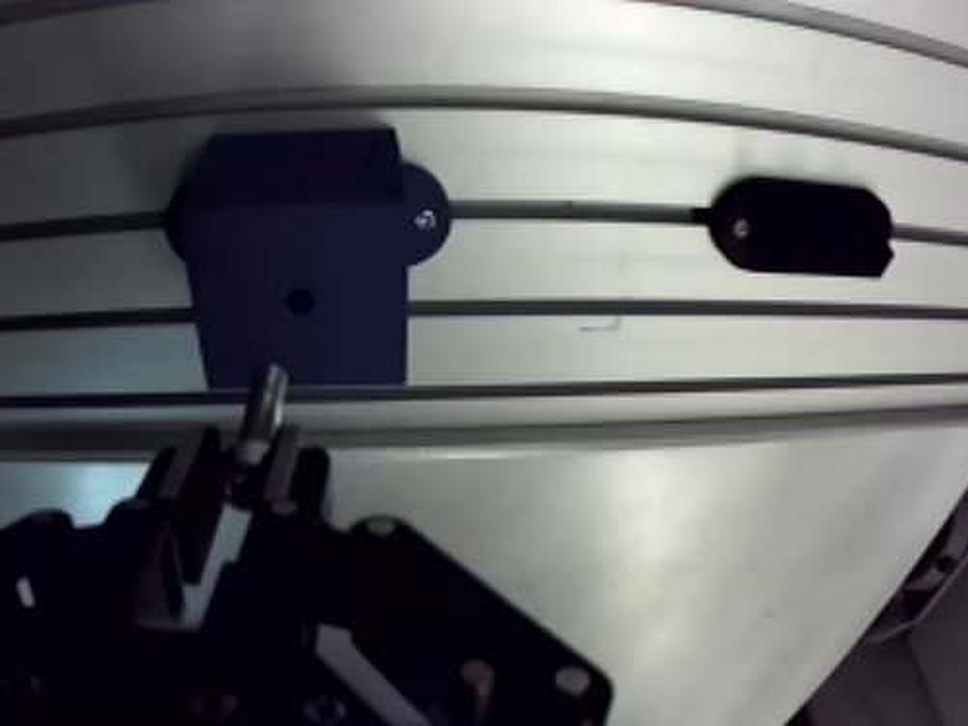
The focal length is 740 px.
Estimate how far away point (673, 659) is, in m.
0.533
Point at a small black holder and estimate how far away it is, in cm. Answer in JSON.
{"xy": [302, 221], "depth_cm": 23.2}
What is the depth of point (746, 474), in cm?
40.0
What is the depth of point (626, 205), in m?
0.311
